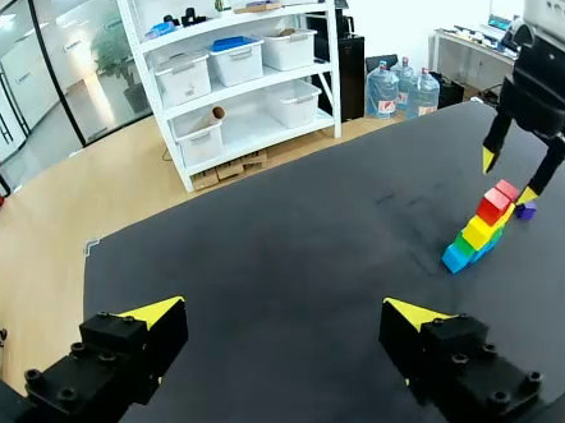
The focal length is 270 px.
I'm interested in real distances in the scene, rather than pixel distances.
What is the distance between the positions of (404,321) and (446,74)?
3.398 metres

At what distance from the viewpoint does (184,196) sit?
1620mm

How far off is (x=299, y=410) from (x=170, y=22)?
1557mm

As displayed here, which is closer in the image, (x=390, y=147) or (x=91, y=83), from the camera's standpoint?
(x=390, y=147)

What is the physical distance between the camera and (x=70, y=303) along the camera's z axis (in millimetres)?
1109

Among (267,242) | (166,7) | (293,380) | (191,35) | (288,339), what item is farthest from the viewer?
(166,7)

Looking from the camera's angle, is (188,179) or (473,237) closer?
(473,237)

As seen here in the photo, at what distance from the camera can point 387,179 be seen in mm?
461

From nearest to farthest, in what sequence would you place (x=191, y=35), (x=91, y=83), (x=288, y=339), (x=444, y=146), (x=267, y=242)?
(x=288, y=339) → (x=267, y=242) → (x=444, y=146) → (x=191, y=35) → (x=91, y=83)

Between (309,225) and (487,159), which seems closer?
(487,159)

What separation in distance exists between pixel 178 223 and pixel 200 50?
147.1cm

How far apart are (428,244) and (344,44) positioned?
5.577ft

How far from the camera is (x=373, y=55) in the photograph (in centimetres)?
206.3

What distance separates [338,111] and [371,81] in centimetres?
44.5

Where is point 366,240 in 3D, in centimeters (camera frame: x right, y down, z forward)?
(12.1, 4.3, 37.6)

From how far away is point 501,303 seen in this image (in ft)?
0.861

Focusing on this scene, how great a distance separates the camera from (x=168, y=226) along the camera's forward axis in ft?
1.445

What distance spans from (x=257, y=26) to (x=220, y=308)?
182.5cm

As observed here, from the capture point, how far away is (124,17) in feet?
2.834

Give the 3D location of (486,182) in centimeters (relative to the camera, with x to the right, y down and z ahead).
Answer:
(40.9, -5.6, 42.5)

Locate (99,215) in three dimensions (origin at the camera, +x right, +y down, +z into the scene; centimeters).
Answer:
(-129.6, 3.6, 158.7)

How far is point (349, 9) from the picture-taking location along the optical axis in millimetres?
1622

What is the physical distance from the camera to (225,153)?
5.183 ft
